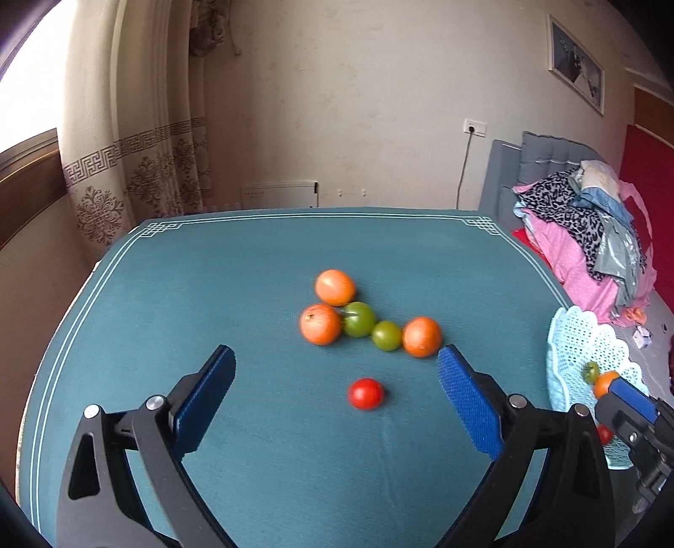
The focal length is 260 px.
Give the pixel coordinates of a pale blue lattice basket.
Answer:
(569, 337)

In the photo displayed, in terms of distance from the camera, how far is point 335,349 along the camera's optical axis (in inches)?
9.54

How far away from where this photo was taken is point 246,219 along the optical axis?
43.6 centimetres

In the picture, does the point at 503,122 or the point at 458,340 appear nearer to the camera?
the point at 458,340

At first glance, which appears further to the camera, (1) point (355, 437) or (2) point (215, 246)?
(2) point (215, 246)

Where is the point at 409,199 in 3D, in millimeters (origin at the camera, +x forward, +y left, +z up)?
(1508, -459, 478)

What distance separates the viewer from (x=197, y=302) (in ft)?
0.886

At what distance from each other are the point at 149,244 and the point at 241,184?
3.547 feet

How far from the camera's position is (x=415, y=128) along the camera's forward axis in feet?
4.088

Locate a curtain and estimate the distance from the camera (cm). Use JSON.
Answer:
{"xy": [139, 169], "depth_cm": 50.3}

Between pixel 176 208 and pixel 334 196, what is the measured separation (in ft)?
2.909

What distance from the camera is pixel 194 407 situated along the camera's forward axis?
0.069 m

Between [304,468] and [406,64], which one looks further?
[406,64]

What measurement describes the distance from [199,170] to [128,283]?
108.2cm

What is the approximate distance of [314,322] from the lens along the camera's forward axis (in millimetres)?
231

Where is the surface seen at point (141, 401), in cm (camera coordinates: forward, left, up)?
(16.7, 17.6, -11.4)

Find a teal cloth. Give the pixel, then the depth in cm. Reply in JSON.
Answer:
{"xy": [211, 295], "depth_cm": 28.1}

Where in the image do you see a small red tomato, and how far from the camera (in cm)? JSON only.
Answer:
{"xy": [365, 393], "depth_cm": 18.7}

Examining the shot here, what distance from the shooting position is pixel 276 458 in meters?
0.158

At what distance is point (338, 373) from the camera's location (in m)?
0.223

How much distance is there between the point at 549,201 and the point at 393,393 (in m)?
1.637
